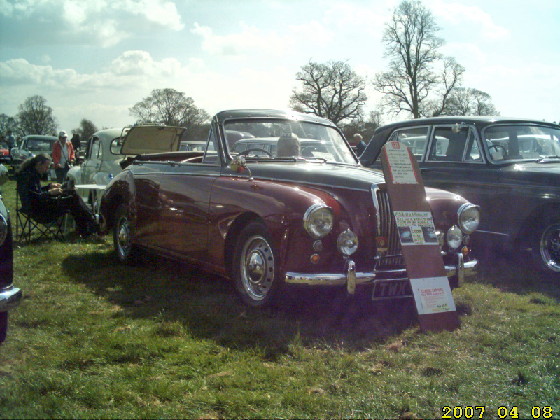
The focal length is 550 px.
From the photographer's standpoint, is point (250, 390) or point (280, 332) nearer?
point (250, 390)

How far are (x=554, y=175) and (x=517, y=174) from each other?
41cm

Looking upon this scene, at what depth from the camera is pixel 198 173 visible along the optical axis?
5.50 m

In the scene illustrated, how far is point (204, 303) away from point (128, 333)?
0.97 m

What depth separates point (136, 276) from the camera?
605 centimetres

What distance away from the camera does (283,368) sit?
334 cm

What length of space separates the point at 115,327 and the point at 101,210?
10.7 feet

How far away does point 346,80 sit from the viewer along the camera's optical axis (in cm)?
4459

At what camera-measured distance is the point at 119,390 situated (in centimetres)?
296

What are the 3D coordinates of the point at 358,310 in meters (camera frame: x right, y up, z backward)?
(0.66, -0.85, -4.70)

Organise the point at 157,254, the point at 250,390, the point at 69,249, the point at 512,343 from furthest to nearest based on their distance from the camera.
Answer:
the point at 69,249, the point at 157,254, the point at 512,343, the point at 250,390

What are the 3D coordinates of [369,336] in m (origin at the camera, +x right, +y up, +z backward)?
(0.64, -0.91, -4.01)

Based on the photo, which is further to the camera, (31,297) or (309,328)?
(31,297)

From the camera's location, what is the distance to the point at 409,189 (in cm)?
448

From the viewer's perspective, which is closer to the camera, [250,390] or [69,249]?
[250,390]

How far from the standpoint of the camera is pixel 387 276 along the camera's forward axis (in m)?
4.25

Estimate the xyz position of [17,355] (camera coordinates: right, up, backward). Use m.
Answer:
(-1.67, -0.93, -3.52)

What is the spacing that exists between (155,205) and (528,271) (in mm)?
4238

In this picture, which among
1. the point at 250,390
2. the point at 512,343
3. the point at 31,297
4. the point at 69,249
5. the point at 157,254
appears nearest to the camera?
the point at 250,390

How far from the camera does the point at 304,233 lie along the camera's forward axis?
13.3ft

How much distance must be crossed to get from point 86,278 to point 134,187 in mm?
1199

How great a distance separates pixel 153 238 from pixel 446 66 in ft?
128

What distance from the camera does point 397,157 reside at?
4629mm
